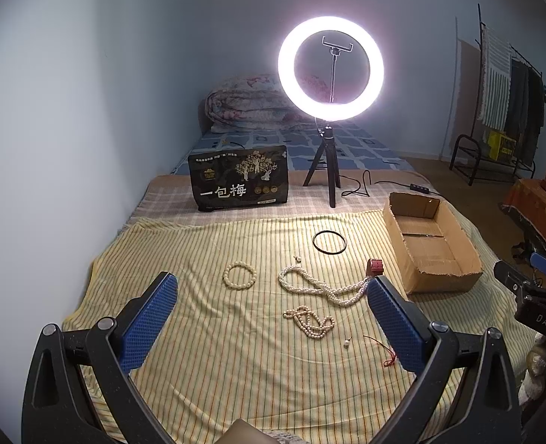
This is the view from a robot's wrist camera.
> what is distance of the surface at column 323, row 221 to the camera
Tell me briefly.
Estimated at 52.2 centimeters.
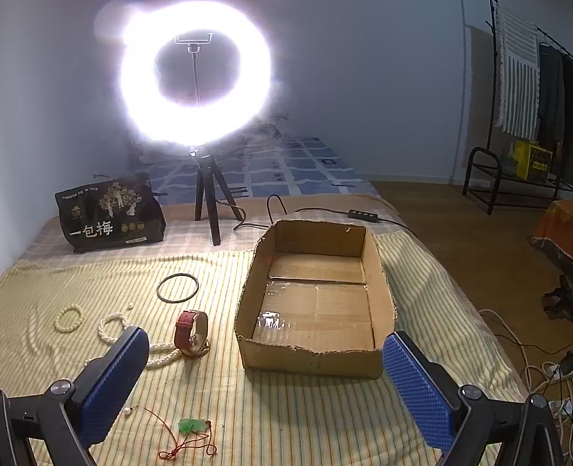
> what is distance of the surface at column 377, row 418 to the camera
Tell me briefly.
Estimated at 23.9 centimeters.
